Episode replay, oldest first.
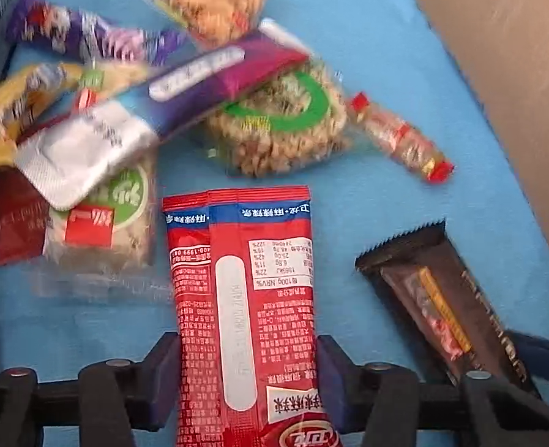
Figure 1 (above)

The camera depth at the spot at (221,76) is 196 millimetres.
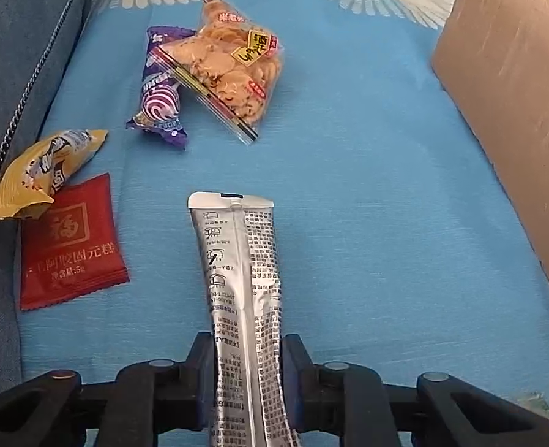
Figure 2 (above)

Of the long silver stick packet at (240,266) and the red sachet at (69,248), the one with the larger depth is the red sachet.
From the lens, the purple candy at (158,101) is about 263 millimetres away.
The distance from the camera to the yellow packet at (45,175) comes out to 202 millimetres.
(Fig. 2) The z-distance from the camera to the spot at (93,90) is 301 millimetres.
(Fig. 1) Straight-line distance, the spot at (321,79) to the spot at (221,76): 60 millimetres.
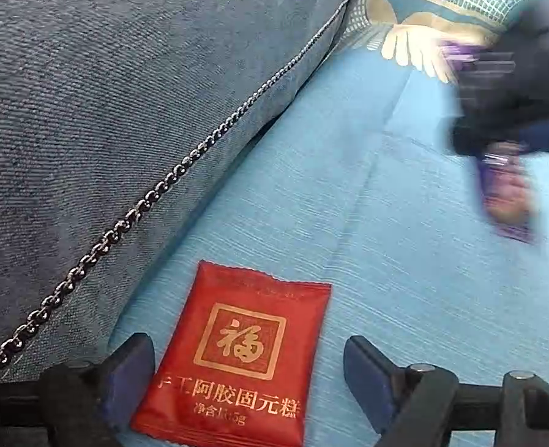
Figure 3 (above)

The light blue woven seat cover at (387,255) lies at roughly 230 millimetres from the camera.
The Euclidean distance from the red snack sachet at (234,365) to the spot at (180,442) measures 36 millimetres.
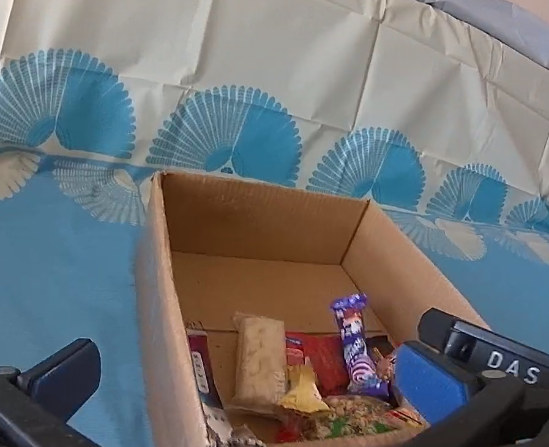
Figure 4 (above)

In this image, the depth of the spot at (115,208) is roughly 616 millimetres.
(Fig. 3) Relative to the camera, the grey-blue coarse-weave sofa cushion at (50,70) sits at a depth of 94 millimetres.
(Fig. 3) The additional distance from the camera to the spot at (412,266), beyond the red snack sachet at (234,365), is 61 millimetres.
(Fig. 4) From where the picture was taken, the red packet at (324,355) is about 399 millimetres away.
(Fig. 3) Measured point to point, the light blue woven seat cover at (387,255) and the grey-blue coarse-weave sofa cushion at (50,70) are 183 millimetres apart.
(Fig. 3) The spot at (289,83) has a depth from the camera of 288 millimetres.
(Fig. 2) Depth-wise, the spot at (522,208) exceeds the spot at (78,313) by 71 millimetres.
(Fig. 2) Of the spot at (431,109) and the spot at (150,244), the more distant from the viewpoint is the spot at (431,109).
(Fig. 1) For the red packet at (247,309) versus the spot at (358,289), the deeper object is the spot at (358,289).
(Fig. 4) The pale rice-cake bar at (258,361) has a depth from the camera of 376 millimetres.
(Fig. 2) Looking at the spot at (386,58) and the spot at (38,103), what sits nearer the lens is the spot at (38,103).
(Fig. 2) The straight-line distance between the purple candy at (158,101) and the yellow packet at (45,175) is 90 millimetres.
